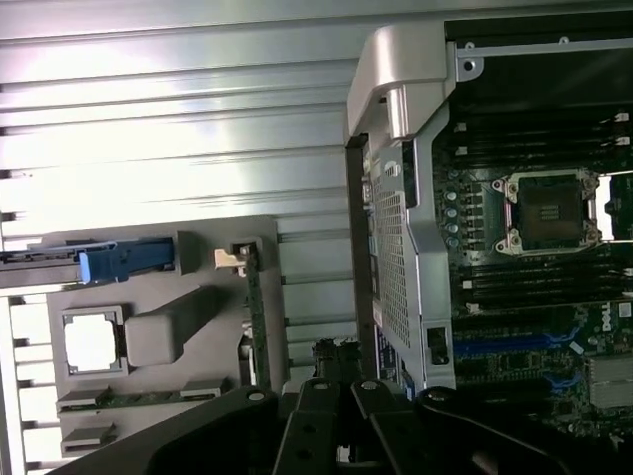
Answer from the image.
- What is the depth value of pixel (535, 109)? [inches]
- It's 14 inches away.
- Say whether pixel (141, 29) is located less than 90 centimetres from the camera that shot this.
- Yes.
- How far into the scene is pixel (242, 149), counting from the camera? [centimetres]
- Approximately 37 centimetres.
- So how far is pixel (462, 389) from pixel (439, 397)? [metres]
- That's roughly 0.29 metres.
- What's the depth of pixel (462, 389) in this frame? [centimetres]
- Pixel (462, 389) sits about 36 centimetres away.
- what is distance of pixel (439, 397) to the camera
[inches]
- 4 inches, roughly.
